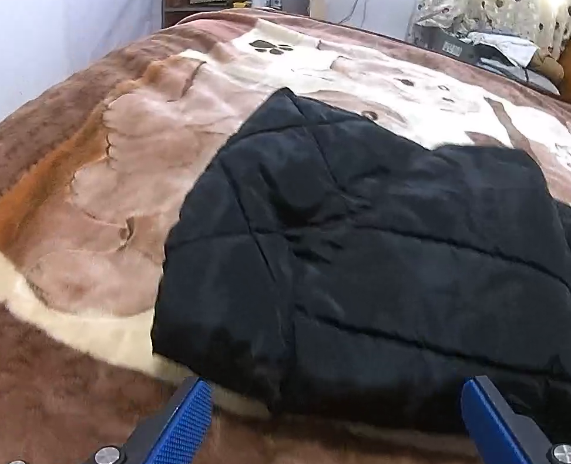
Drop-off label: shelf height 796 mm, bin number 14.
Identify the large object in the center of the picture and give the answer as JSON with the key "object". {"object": "black quilted garment, folded"}
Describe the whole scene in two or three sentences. A dark, quilted, folded item lies on a plush blanket patterned in brown, tan and cream. The tips of two blue and grey gripper fingers reach in from the bottom edge. A pale wall and some clutter, including a patterned fabric, are visible in the background.
Pixel [490, 7] — depth? Measure in cm. Return JSON. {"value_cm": 151.0}
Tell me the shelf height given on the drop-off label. The shelf height on the label is 796 mm.
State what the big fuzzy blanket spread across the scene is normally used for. It is normally used to keep someone warm, especially in bed.
